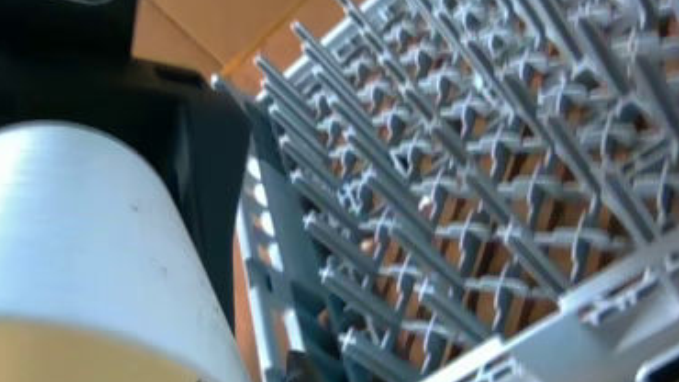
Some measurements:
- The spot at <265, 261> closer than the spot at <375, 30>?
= Yes
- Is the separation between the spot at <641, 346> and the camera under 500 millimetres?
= Yes
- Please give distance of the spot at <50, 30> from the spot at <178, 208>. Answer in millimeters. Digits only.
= 54
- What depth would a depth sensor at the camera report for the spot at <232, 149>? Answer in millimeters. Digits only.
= 147
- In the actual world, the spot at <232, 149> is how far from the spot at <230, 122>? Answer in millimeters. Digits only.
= 9
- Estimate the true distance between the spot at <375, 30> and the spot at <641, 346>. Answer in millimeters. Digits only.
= 442
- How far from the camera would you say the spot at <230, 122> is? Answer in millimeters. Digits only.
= 152
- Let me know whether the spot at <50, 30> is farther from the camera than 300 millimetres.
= No
